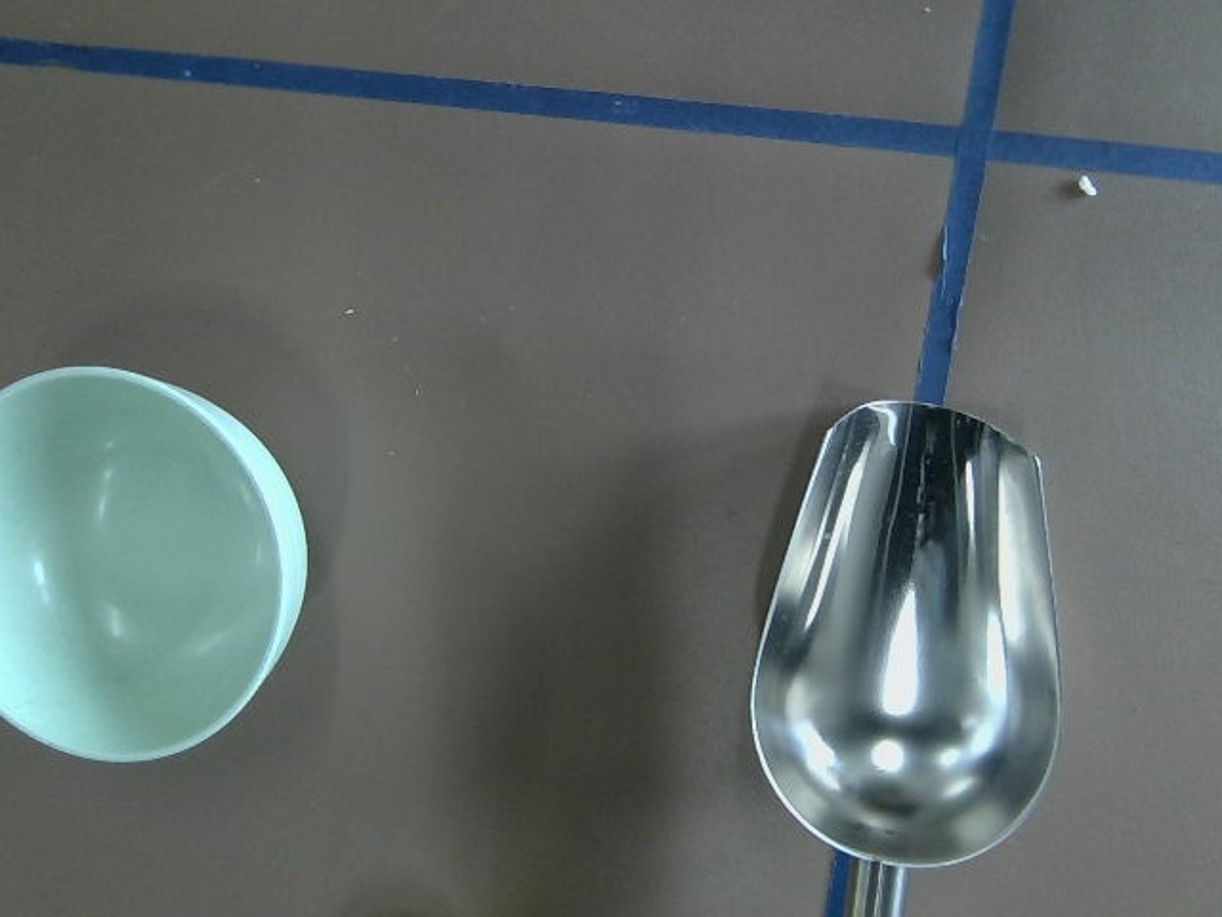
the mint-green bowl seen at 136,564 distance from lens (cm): 35
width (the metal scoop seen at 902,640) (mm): 98
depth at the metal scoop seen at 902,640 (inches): 12
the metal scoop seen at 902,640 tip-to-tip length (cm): 16
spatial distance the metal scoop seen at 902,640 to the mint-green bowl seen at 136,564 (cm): 29
